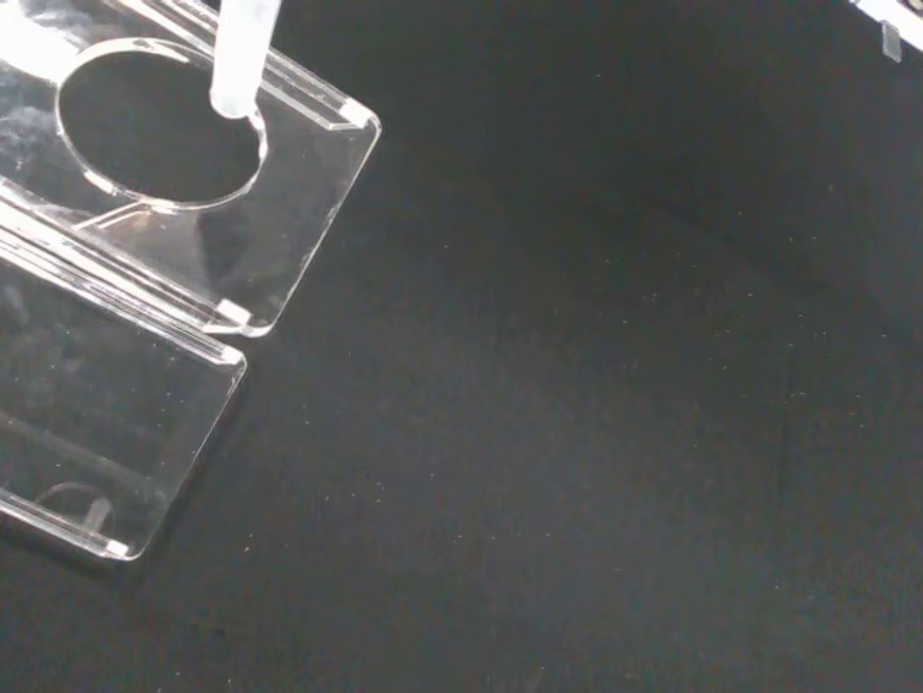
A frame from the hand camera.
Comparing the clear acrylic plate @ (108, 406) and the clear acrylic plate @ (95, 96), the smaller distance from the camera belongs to the clear acrylic plate @ (95, 96).
